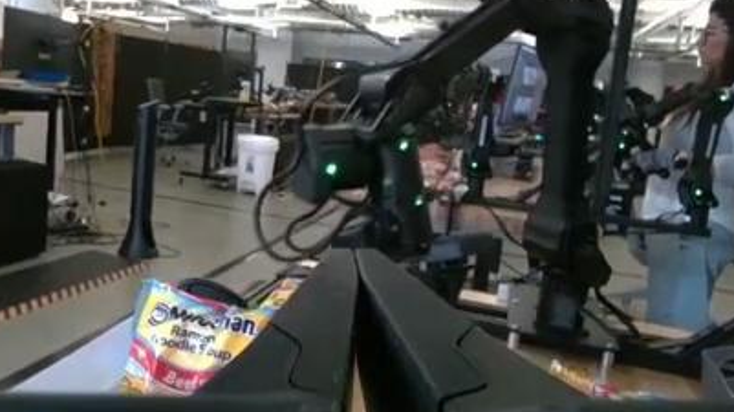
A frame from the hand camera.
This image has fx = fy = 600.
[request] Tell me the up/down offset of the yellow Maruchan packet @ <194, 334> relative to the end effector's line of sight in the wrist image. Answer in centimetres.
[reply] 21.5 down
[request] How far is the yellow Maruchan packet @ <194, 334> beyond where the jaws currently end, along the gripper axis? Answer in centimetres. Leave out the unit.
[reply] 29.1
[request] Sideways, where's the yellow Maruchan packet @ <194, 334> compared to the fingertips? Answer in centimetres.
[reply] 9.7 left
